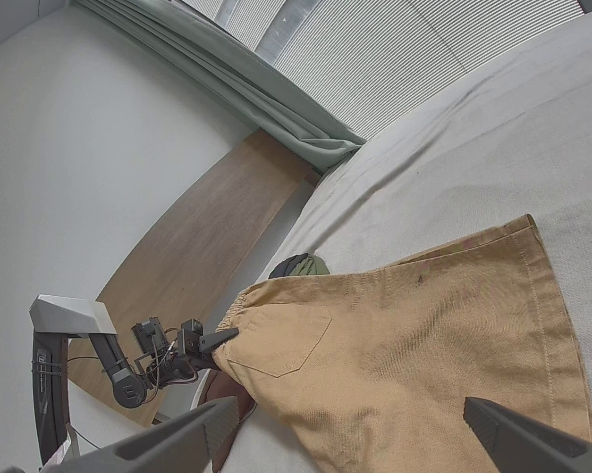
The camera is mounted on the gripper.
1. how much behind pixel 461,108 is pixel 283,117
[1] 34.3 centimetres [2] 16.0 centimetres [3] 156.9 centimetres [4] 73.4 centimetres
4
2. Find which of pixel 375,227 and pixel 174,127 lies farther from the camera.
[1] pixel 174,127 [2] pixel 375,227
1
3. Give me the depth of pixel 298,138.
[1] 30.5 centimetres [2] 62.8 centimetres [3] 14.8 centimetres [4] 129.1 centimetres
4
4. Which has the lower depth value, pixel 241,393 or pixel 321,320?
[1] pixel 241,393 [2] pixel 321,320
2
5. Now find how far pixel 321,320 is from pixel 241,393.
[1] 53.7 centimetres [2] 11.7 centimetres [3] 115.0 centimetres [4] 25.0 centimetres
4
